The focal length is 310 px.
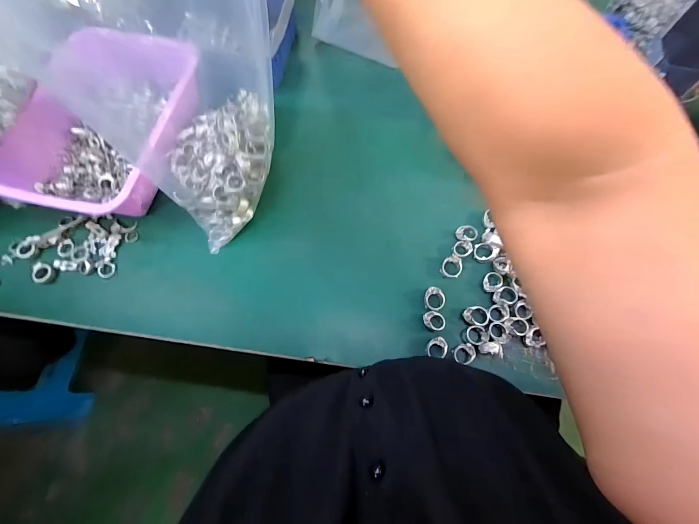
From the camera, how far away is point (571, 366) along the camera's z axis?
155 mm

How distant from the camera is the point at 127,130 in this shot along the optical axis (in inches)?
18.59

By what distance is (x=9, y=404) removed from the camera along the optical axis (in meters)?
0.826

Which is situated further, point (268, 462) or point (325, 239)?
point (325, 239)

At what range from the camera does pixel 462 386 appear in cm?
25.7

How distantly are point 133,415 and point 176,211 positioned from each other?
0.966 meters

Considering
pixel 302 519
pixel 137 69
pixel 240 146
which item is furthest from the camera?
pixel 137 69

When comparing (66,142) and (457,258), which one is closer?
(457,258)

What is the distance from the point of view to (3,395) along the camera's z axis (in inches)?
31.86

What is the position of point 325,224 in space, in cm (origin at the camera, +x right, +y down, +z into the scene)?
(-3.8, -6.0, 49.4)

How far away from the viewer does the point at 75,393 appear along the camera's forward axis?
97.2cm

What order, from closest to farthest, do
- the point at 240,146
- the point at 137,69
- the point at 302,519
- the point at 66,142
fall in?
the point at 302,519
the point at 240,146
the point at 66,142
the point at 137,69

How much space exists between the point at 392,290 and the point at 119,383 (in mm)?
1101

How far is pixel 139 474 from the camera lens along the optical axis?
40.84 inches

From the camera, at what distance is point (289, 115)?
0.538 m

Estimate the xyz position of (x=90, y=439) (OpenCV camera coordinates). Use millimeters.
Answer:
(-851, 582, 1022)

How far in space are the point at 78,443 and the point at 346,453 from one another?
4.188 feet

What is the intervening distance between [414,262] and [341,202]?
14.8 cm

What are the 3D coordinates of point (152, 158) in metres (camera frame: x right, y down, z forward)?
(-0.261, -0.137, 0.412)

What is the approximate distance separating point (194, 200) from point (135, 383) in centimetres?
99.1

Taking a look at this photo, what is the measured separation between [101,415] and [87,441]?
0.082m

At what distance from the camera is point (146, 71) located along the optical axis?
535 mm

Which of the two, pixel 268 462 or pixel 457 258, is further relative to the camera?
pixel 457 258
